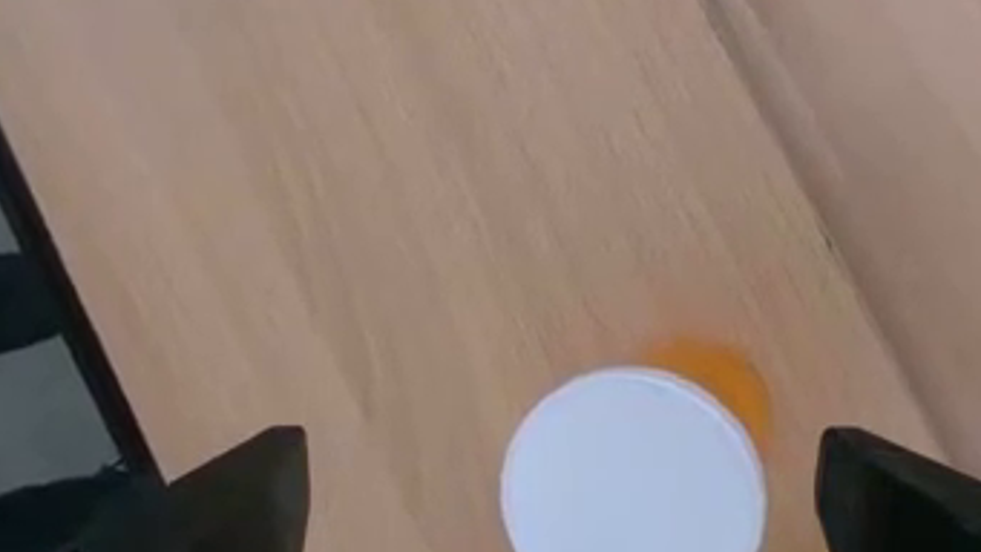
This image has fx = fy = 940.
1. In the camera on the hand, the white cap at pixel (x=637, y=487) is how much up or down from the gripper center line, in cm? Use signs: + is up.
-2.8
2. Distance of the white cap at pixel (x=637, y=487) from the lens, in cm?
15.7
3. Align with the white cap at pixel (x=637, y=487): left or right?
right
